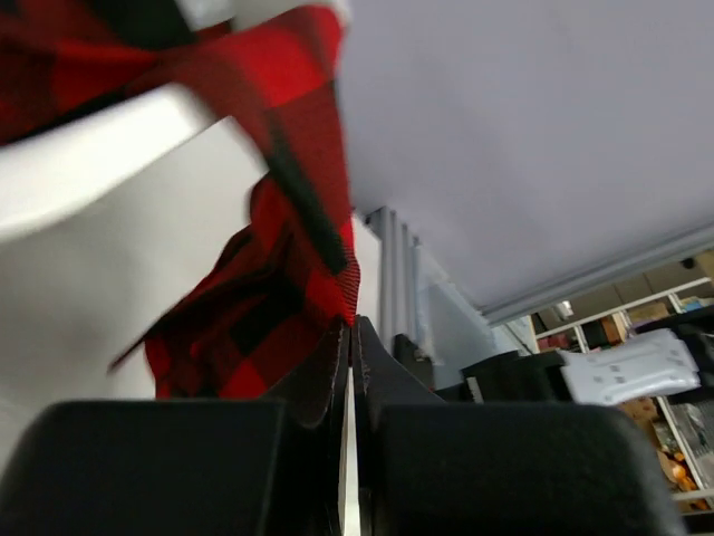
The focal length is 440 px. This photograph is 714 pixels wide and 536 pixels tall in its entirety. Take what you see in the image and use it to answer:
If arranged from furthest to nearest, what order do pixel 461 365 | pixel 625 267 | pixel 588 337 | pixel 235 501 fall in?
pixel 588 337
pixel 625 267
pixel 461 365
pixel 235 501

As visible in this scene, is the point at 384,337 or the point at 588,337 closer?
the point at 384,337

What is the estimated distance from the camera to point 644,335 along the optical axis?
0.44 m

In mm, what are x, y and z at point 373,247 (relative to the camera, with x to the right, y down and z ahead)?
(18, -30, 538)

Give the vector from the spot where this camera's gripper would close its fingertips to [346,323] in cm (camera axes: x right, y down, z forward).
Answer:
(-0.2, -0.3, -1.5)

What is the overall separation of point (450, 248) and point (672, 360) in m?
0.32

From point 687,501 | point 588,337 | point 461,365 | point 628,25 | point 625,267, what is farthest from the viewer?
point 588,337

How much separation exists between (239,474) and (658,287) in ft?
15.83

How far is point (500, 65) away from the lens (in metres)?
0.47

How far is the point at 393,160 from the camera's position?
1.837 feet

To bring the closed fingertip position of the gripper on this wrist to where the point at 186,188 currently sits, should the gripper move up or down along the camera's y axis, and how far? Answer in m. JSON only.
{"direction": "up", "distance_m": 0.082}

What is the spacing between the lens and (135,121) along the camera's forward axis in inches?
3.09

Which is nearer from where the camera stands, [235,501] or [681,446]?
[235,501]

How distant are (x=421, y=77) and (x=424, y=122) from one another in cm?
5.4

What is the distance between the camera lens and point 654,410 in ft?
11.44

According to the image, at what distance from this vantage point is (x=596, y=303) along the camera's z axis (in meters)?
4.38

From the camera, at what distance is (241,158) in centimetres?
39.7

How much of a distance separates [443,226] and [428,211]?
35 millimetres

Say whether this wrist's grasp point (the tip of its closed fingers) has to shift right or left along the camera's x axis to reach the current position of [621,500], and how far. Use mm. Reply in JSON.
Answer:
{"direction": "right", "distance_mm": 20}

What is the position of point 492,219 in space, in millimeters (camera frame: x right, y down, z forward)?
(191, -75, 620)

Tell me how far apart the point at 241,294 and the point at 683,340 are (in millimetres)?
468

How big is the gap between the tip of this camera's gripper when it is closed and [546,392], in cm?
24.6

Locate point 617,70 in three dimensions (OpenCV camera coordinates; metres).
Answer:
(0.280, -0.217, 0.465)

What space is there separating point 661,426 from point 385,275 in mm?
3905

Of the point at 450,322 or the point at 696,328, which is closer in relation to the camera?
the point at 696,328

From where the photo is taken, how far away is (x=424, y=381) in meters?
0.46

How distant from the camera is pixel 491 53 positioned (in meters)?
0.46
